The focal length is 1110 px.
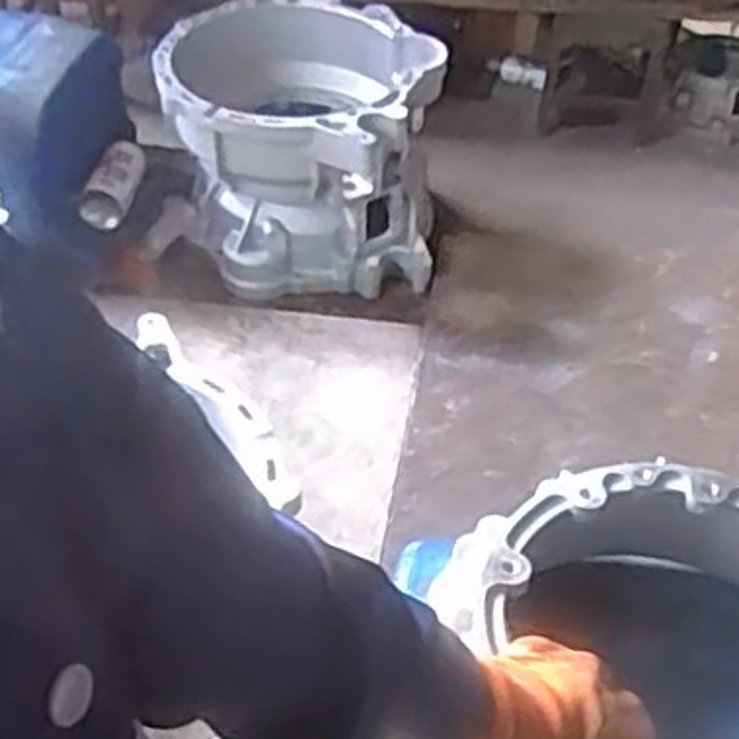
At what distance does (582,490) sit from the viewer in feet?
2.41

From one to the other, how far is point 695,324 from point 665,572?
661mm

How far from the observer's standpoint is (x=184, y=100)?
4.442ft

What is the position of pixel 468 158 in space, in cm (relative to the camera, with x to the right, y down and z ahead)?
(21.6, -44.4, 240.8)

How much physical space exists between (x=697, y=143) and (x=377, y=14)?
1427mm

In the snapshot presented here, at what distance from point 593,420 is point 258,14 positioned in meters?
0.73

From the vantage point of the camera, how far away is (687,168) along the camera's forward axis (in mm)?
2700

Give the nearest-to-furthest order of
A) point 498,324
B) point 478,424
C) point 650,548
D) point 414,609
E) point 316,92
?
point 414,609 < point 650,548 < point 478,424 < point 498,324 < point 316,92

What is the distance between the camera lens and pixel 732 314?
1.45 m

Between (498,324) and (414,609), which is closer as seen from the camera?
(414,609)

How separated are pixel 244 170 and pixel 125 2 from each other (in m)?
1.42

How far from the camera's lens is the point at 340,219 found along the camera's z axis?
1458 mm

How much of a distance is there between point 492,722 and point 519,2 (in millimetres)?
2225

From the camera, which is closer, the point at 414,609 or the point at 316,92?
the point at 414,609

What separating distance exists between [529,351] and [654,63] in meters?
1.46

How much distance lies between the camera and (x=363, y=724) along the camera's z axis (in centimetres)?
46.2

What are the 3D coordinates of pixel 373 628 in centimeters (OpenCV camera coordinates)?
(0.2, 11.0, 46.3)

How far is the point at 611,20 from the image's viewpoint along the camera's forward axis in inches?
99.33

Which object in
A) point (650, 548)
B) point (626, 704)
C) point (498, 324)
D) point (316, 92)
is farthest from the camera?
point (316, 92)

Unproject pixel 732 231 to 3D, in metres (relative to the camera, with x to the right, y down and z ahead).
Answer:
(0.533, -0.202, 1.620)

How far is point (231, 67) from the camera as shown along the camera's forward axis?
161.7 cm

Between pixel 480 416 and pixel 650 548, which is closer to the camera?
pixel 650 548

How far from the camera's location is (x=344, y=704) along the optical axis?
0.45 metres
